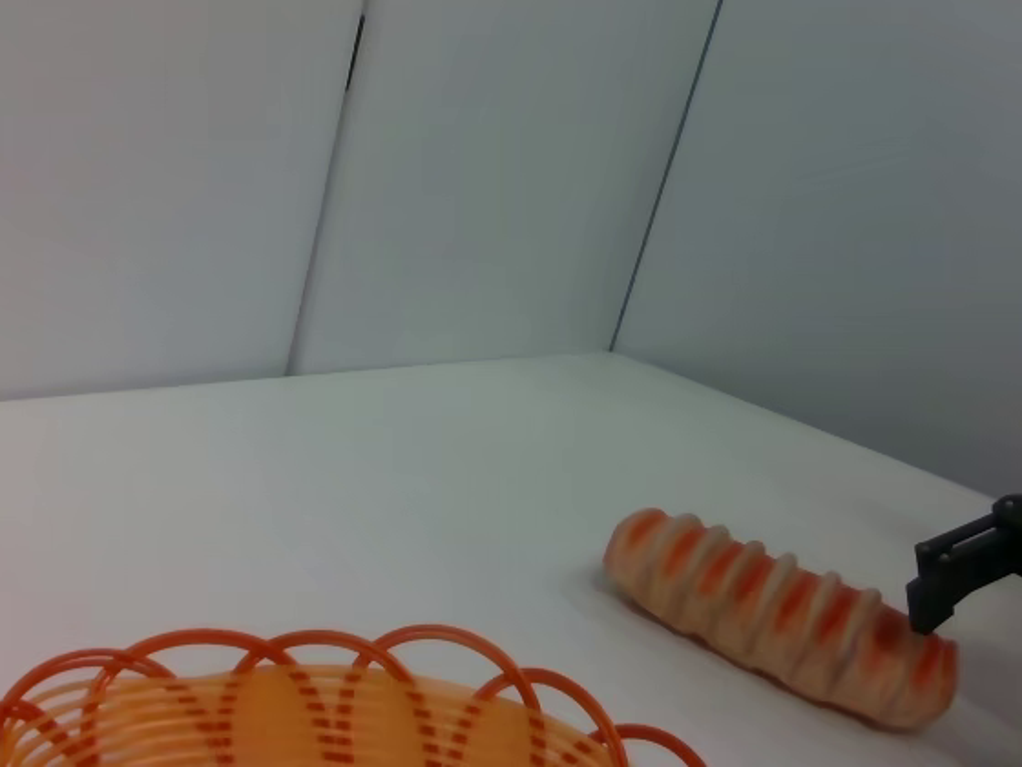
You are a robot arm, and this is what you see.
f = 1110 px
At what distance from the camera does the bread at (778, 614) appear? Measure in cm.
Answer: roughly 43 centimeters
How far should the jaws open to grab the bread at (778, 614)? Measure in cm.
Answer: roughly 5 centimeters
